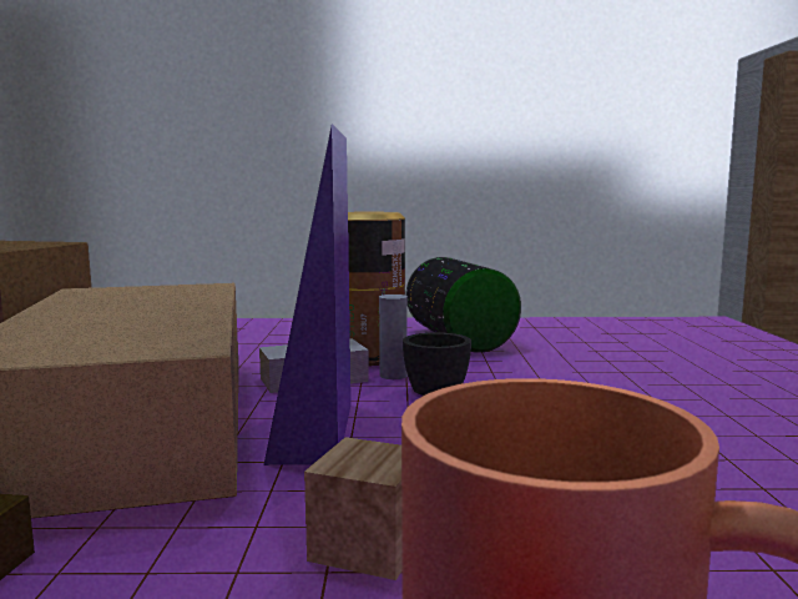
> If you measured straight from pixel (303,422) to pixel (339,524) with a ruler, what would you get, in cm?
Approximately 10cm.
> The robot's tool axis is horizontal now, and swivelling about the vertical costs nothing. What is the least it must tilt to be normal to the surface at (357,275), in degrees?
Approximately 0 degrees.
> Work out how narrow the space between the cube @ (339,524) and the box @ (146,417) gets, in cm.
Approximately 6cm.
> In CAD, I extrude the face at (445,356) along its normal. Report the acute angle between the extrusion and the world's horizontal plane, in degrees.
Approximately 3 degrees.
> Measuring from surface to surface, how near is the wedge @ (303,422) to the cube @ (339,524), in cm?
Approximately 6cm.
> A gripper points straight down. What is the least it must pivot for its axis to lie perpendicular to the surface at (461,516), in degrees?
Approximately 90 degrees.
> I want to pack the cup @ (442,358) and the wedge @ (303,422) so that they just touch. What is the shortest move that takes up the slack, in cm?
Approximately 4cm.
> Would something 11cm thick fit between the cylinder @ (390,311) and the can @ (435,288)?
No.
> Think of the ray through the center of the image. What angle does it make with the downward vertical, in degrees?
Approximately 80 degrees.
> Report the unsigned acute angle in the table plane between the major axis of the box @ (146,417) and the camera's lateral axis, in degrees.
Approximately 77 degrees.
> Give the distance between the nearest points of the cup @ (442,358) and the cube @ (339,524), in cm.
Approximately 17cm.
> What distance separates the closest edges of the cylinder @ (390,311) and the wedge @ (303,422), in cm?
Approximately 6cm.
